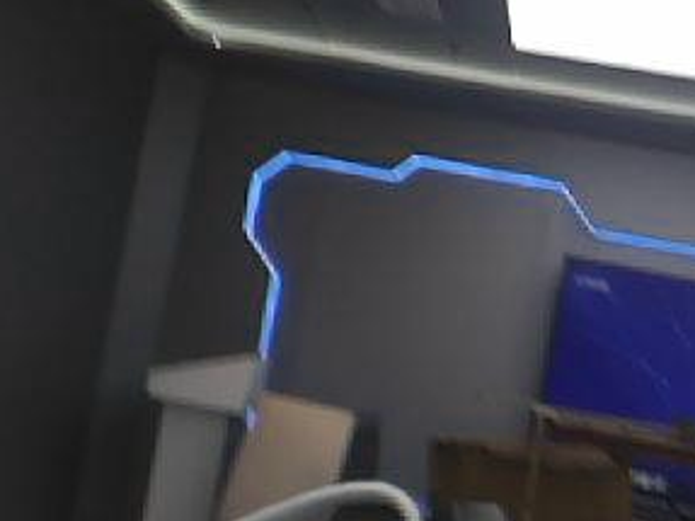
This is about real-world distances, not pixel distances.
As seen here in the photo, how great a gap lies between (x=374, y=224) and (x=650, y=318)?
0.934m

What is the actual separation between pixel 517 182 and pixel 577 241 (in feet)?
0.886

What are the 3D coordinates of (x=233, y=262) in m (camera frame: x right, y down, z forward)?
(-0.387, 0.008, 4.089)

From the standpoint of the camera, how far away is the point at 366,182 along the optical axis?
154.63 inches

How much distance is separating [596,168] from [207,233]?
4.383 ft

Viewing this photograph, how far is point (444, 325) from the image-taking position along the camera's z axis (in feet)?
12.412

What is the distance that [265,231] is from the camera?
399.6cm

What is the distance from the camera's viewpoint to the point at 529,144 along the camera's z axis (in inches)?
152.71

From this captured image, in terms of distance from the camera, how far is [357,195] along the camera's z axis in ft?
12.889

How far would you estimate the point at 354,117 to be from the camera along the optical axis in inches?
159.10

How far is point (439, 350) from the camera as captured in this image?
12.383 ft

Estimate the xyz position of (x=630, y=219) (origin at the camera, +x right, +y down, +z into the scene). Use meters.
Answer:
(0.908, -0.132, 3.801)

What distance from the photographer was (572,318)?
377.2 cm

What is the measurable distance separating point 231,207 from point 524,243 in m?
1.026

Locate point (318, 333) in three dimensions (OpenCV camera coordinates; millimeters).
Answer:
(-94, 237, 3897)

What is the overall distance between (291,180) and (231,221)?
27.2 centimetres

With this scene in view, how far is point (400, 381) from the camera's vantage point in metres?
3.791
